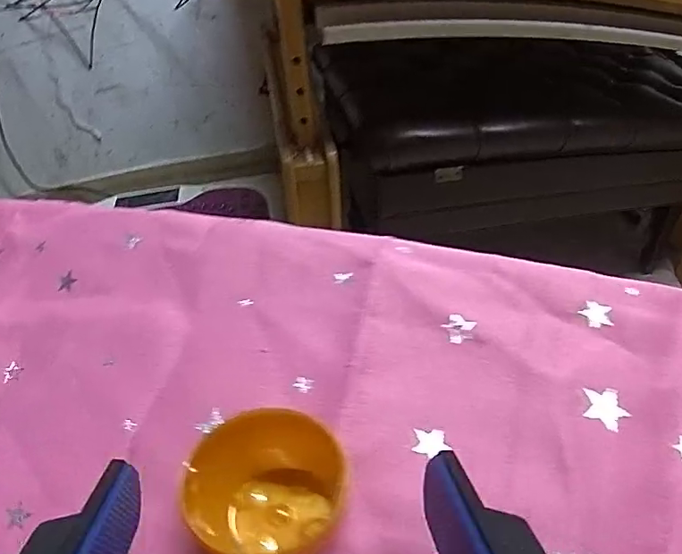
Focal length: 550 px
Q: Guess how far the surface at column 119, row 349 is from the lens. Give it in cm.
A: 17.6 cm
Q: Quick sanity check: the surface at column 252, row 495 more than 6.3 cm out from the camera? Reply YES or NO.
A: YES
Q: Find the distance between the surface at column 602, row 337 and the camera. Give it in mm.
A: 173 mm
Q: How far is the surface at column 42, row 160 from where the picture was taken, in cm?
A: 135.2 cm
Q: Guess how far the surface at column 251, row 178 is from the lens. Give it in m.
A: 1.466 m
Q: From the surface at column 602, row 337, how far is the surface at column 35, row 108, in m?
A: 1.464 m
